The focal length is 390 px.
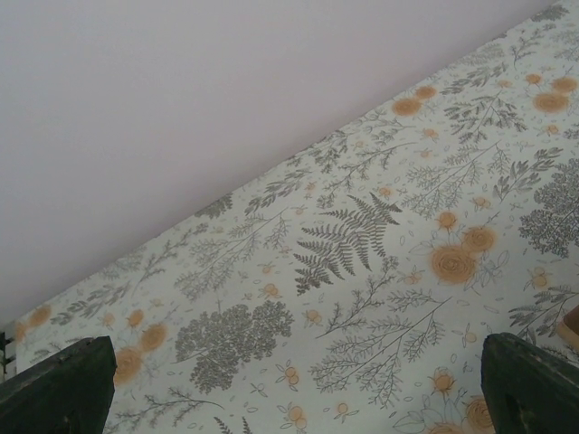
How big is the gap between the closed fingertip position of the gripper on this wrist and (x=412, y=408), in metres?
0.286

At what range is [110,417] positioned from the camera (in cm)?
38.9

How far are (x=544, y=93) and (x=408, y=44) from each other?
19.2cm

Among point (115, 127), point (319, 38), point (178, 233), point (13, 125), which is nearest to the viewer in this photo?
point (13, 125)

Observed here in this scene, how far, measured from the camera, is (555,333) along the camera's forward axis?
1.107 feet

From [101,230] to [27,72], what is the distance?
20.4cm

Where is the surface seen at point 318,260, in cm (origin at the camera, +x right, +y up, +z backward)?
(3.3, -4.9, -44.2)

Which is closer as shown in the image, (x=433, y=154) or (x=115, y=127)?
(x=115, y=127)

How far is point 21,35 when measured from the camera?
1.155 ft

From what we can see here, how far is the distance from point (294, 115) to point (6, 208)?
0.364 meters

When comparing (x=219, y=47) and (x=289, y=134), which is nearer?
(x=219, y=47)

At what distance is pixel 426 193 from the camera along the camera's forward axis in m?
0.463

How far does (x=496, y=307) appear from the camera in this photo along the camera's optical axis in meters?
0.363

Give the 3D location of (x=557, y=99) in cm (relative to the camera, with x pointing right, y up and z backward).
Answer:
(34.8, 15.3, -50.3)

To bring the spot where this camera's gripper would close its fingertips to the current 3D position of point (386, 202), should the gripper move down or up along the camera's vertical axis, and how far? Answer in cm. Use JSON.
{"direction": "up", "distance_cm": 5.1}

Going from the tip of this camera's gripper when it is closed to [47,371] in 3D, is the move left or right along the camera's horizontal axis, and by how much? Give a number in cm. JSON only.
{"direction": "left", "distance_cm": 4.7}

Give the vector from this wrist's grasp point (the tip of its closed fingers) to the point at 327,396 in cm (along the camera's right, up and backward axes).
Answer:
(3.2, -12.8, -25.7)

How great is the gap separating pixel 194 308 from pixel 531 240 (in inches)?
14.40

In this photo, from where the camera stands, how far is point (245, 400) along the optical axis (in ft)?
1.205

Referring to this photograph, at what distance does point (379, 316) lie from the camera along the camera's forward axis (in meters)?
0.386

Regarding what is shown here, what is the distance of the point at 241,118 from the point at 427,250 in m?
0.279

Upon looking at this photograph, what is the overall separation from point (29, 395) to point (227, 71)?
443 mm

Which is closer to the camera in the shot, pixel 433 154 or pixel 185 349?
pixel 185 349

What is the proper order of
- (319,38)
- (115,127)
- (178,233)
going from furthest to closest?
1. (178,233)
2. (319,38)
3. (115,127)

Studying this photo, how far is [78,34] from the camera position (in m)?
0.372

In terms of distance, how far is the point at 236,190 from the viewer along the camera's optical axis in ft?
1.791

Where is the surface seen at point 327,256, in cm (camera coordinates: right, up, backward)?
(4.2, -4.4, -44.3)
